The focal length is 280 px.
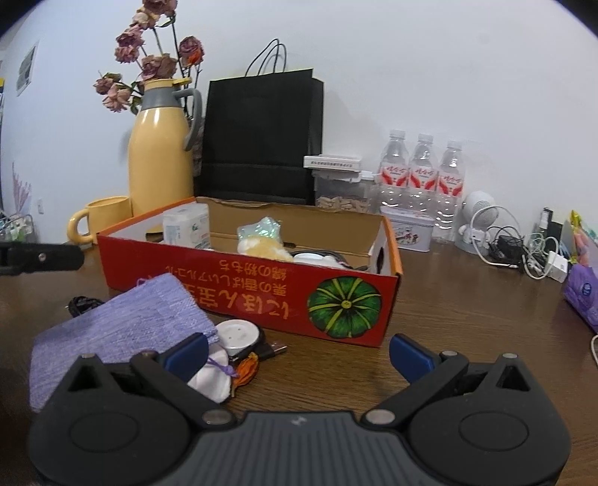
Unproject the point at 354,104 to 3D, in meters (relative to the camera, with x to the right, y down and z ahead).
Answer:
(0.123, -0.371, 0.537)

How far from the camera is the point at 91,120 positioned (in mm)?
746

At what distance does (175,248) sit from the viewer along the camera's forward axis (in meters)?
0.23

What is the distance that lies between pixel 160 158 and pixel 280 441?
0.53 meters

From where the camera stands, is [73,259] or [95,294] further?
[95,294]

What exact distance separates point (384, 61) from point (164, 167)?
52.4cm

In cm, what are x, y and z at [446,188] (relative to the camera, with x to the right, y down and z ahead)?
(30.4, -16.8, 50.2)

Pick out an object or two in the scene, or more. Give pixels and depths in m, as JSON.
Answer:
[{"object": "purple cloth pouch", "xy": [120, 325], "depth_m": 0.163}, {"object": "red cardboard box", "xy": [239, 284], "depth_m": 0.235}, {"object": "small white sachet", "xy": [211, 378], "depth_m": 0.171}, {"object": "tin", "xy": [407, 228], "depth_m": 0.479}, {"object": "orange tassel", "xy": [247, 368], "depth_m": 0.190}, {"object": "white round disc", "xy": [237, 335], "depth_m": 0.226}]

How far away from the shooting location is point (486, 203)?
0.47m

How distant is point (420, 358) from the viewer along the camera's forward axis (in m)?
0.10

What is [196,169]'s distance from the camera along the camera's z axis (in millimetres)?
584

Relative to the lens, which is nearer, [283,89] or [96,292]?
[96,292]

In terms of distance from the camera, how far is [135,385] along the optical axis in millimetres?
73

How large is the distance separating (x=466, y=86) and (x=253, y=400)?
69.7cm

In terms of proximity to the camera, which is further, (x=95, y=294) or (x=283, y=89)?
(x=283, y=89)

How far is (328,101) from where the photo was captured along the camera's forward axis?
55.1 cm

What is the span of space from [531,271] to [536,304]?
0.18m

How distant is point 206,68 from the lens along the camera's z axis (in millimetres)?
580
